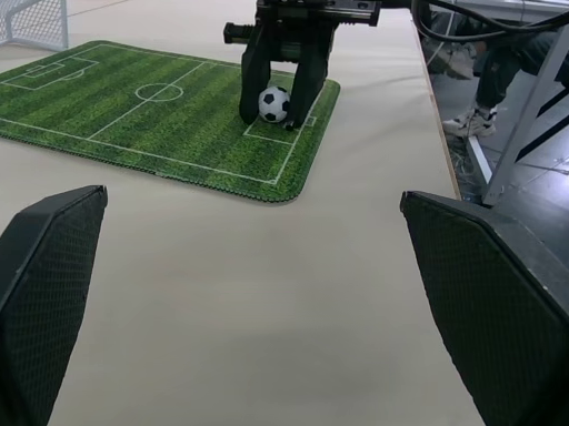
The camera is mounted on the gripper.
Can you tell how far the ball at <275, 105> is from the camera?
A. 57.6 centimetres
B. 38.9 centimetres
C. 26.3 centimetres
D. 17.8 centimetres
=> C.
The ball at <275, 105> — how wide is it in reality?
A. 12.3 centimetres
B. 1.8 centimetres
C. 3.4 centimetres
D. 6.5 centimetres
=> B.
